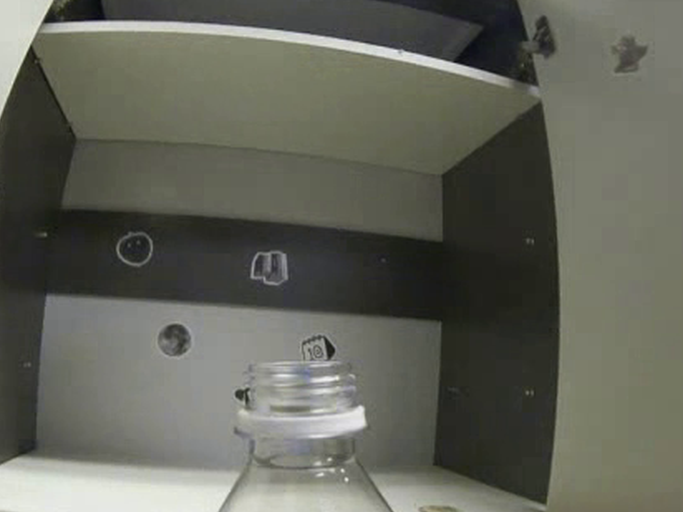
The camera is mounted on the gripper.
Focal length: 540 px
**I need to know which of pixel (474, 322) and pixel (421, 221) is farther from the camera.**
pixel (421, 221)

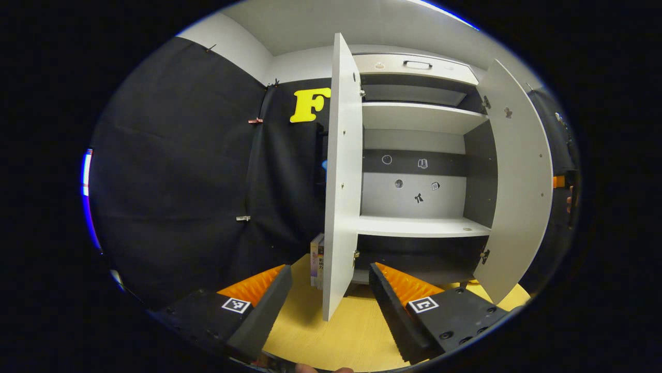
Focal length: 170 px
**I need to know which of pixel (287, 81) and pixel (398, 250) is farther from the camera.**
pixel (287, 81)

